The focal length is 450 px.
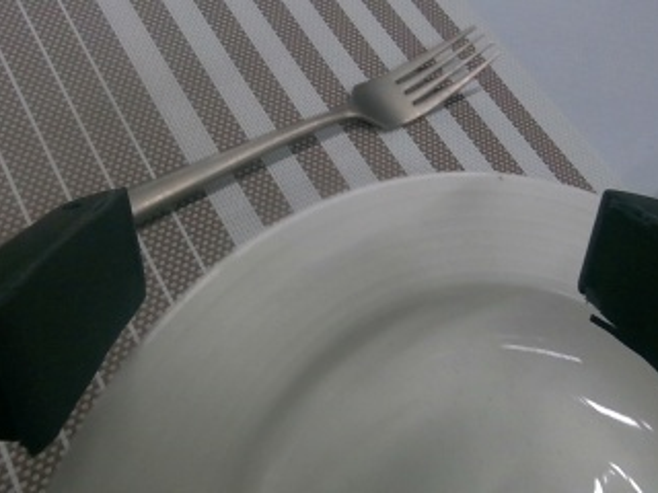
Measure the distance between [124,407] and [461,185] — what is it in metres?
0.10

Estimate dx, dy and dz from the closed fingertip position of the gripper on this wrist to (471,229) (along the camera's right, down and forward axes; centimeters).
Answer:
(3.4, 0.0, 1.5)

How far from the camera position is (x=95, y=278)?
7.3 cm

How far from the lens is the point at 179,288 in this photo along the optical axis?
0.444ft

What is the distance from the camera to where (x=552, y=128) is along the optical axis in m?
0.19

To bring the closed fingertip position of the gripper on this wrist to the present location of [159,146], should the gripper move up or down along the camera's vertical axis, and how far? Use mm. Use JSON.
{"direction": "up", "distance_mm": 29}

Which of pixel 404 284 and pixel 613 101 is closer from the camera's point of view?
pixel 404 284

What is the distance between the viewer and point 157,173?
149 mm

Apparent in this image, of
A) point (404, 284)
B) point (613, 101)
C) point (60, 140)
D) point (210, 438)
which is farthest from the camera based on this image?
point (613, 101)

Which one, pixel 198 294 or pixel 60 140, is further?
pixel 60 140

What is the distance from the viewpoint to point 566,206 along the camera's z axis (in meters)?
0.13

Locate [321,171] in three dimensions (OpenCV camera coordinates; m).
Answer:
(-0.002, -0.027, 0.160)

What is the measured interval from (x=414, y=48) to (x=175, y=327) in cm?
15.6

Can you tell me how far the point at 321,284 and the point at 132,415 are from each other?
0.05 m

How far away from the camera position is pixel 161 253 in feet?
0.45

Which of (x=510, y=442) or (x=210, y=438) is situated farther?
(x=510, y=442)

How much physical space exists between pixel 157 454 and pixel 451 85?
0.555 ft

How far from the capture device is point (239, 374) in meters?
0.10

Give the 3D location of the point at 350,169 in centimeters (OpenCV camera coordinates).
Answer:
(0.8, -2.8, 16.2)

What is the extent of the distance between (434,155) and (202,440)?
128mm

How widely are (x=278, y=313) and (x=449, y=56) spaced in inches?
5.74

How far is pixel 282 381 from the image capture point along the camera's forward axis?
0.10 m

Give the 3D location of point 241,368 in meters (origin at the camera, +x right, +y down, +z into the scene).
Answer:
(-0.019, 0.027, 0.098)

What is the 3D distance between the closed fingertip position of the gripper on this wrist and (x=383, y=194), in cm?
1.6

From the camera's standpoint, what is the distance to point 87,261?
0.233ft

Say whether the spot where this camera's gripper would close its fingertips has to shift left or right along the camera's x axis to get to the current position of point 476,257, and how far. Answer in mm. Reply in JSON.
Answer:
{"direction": "right", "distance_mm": 35}

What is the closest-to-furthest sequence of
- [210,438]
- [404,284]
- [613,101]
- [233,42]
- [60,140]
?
[210,438] < [404,284] < [60,140] < [233,42] < [613,101]
